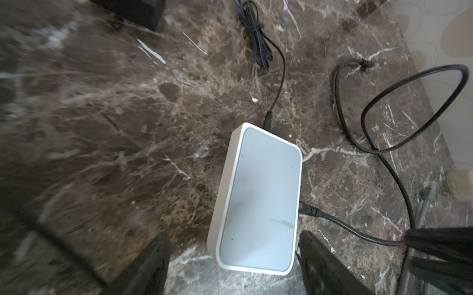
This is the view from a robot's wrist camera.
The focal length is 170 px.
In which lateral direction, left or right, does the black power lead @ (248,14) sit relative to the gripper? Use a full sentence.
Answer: Compared with the jaws, the black power lead @ (248,14) is off to the right.
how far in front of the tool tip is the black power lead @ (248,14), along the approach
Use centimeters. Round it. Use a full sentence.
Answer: The remaining forward travel before the fingers are even with the black power lead @ (248,14) is 17 centimeters.
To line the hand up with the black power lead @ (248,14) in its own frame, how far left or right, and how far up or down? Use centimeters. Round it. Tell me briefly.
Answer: The gripper should go 2 centimeters right and 13 centimeters up.
